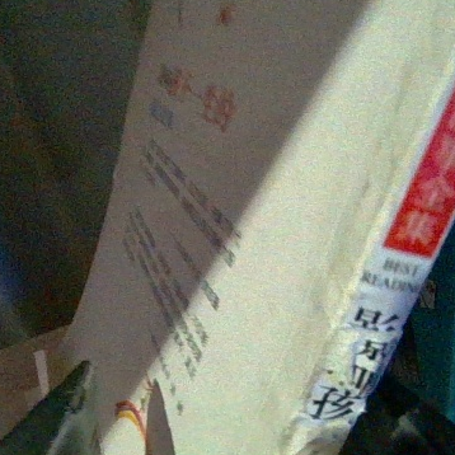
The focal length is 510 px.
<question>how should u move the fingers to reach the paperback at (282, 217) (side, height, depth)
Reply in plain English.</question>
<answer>Relative to the jaws and in their own frame, the paperback at (282, 217) is 0.3 inches right, 1.4 inches up and 0.1 inches forward.</answer>
